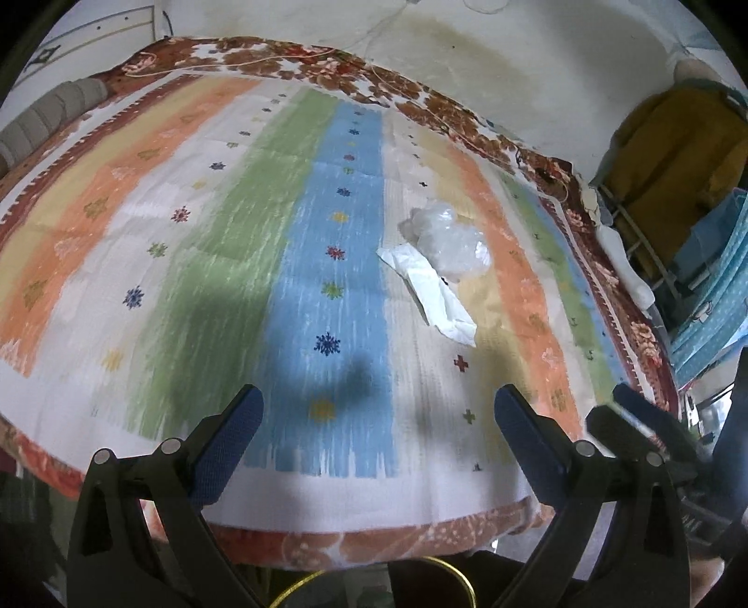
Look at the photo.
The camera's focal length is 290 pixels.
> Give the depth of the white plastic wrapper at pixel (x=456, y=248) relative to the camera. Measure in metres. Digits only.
0.323
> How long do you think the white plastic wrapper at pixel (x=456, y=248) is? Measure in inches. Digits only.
4.4
